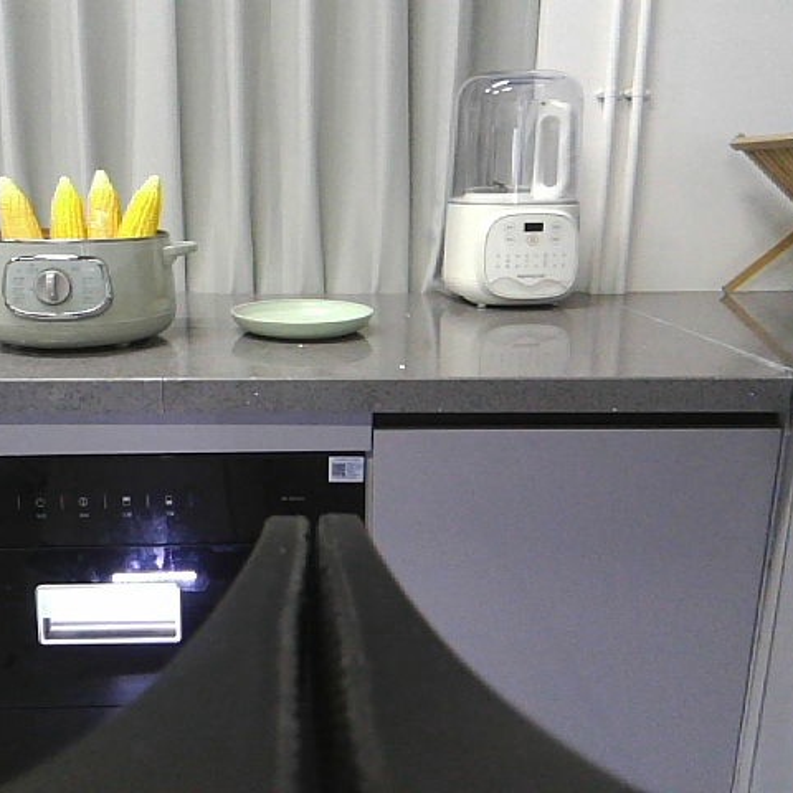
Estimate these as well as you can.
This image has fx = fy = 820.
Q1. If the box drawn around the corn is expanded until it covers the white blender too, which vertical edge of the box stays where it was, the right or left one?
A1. left

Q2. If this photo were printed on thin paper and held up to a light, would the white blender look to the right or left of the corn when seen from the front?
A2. right

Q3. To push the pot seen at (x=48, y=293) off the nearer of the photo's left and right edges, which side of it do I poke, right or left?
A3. right

